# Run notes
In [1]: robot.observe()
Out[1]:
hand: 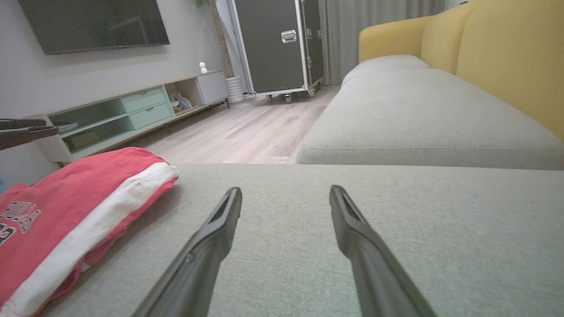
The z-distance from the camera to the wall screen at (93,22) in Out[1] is 171 centimeters.
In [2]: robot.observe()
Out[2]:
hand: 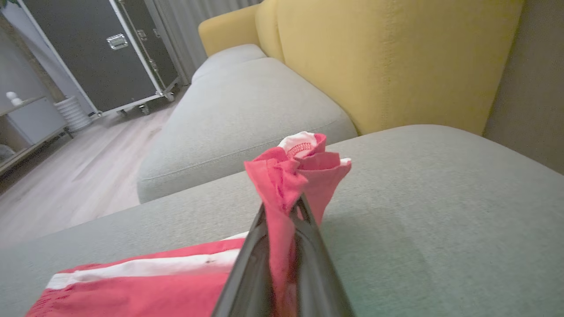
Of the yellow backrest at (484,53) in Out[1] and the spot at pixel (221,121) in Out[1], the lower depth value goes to the yellow backrest at (484,53) in Out[1].
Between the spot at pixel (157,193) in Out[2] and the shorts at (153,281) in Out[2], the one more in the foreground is the shorts at (153,281) in Out[2].
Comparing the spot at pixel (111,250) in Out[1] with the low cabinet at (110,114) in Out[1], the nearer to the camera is the spot at pixel (111,250) in Out[1].
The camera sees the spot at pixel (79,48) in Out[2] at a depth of 185 centimeters.
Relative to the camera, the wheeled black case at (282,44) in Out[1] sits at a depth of 231 centimeters.
